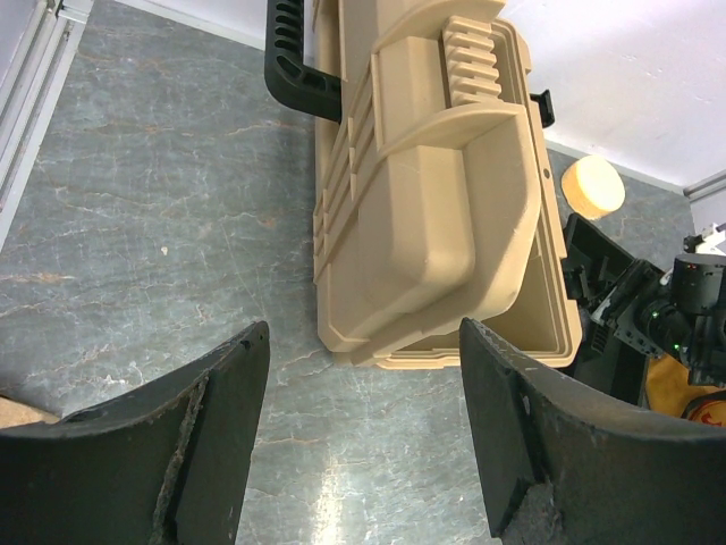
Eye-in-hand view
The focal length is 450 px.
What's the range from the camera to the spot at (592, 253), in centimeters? approximately 74.1cm
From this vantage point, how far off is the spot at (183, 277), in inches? approximately 19.9in
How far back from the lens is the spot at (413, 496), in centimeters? approximately 52.8cm
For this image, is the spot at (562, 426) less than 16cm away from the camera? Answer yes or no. yes
